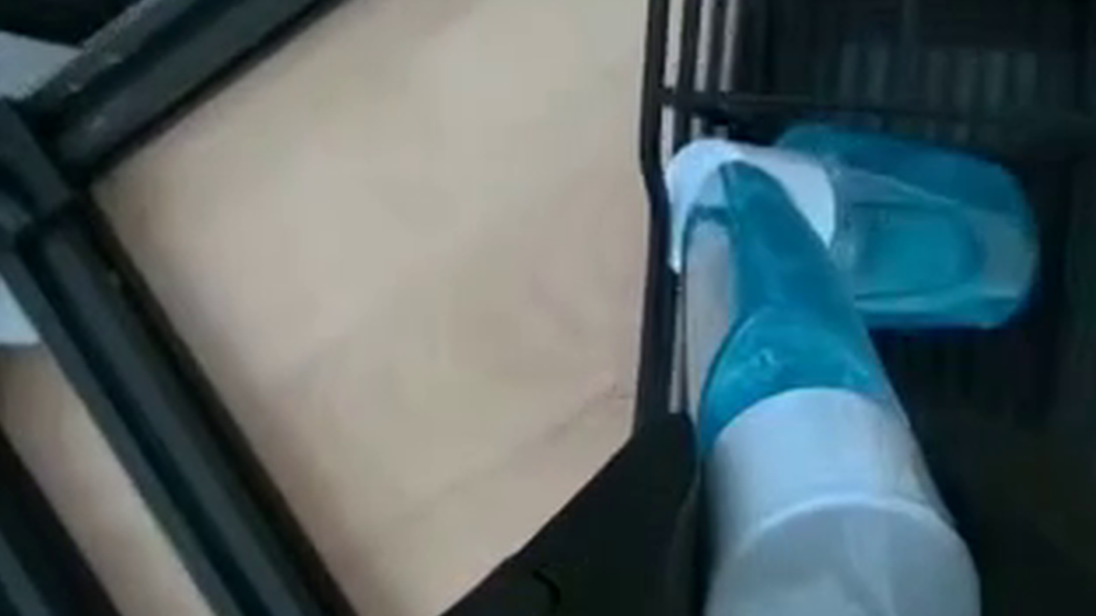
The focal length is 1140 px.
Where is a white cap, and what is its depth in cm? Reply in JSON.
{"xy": [845, 582], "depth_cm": 8.3}
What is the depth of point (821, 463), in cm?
8.7
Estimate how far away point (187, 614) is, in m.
0.276
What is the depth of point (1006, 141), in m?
0.236
